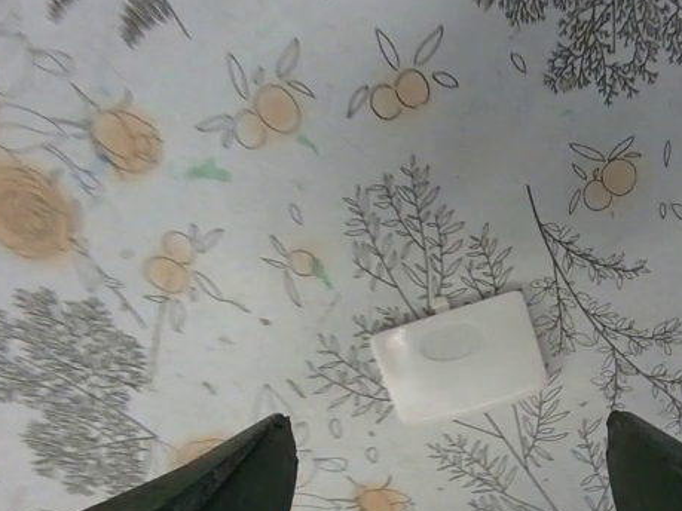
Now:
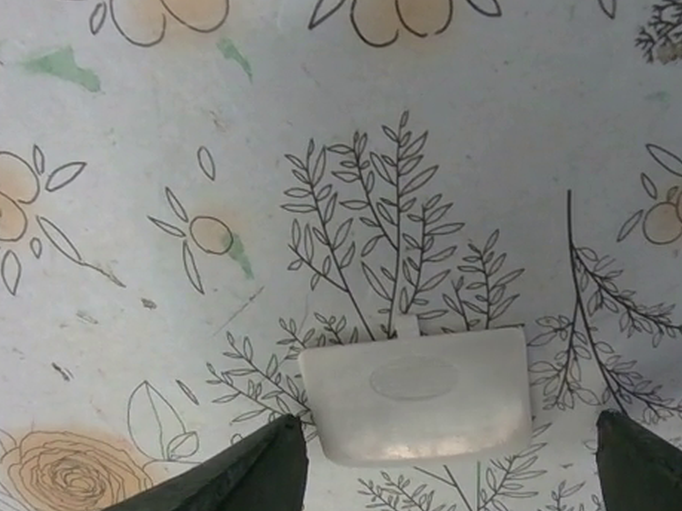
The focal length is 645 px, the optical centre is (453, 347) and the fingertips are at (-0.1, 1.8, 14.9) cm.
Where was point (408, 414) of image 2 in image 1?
[451, 375]
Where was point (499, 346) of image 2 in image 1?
[507, 307]
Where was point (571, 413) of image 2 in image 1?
[574, 356]
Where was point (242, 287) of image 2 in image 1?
[326, 297]
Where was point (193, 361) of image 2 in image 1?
[298, 362]
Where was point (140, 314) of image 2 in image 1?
[260, 331]
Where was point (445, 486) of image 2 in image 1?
[494, 439]
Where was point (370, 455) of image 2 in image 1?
[430, 415]
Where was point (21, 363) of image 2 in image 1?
[183, 385]
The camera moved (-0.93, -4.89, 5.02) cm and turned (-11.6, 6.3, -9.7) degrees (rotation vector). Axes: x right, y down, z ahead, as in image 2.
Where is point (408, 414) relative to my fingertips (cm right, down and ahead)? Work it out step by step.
Match in image 1: (451, 375)
Lens distortion: small
Without the rotation = (451, 375) rotated by (11.6, -6.3, 9.7) degrees = (386, 237)
Shift in y = 237 - 414 = -177 px
Pixels from centre = 237 - 347 = -110 px
Depth = (focal length * move down - pixels from centre * move ahead) / shift = (645 * (-4.89) - (-110) * 5.02) / (-177) = (-3154.05 - (-552.2)) / (-177) = -2601.85 / (-177) = 14.7 cm
Right of the camera = (x - centre x) * depth / focal length = (408 - 453) * 14.7 / 645 = -1.0 cm
Down from the camera = (y - centre y) * depth / focal length = (414 - 347) * 14.7 / 645 = 1.5 cm
From the fingertips = (right, down, depth) - fingertips = (-1.0, 1.5, 14.7) - (-0.1, 1.8, 14.9) = (-0.9, -0.3, -0.2) cm
Between the fingers? yes
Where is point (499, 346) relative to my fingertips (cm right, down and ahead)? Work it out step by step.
Match in image 1: (507, 307)
Lens distortion: small
Without the rotation = (507, 307) rotated by (11.6, -6.3, 9.7) degrees = (454, 177)
Shift in y = 177 - 346 = -169 px
Pixels from centre = 177 - 347 = -170 px
Depth = (focal length * move down - pixels from centre * move ahead) / shift = (645 * (-4.89) - (-170) * 5.02) / (-169) = (-3154.05 - (-853.4)) / (-169) = -2300.65 / (-169) = 13.6 cm
Right of the camera = (x - centre x) * depth / focal length = (499 - 453) * 13.6 / 645 = 1.0 cm
Down from the camera = (y - centre y) * depth / focal length = (346 - 347) * 13.6 / 645 = 0.0 cm
From the fingertips = (right, down, depth) - fingertips = (1.0, 0.0, 13.6) - (-0.1, 1.8, 14.9) = (1.1, -1.8, -1.3) cm
Between the fingers? no
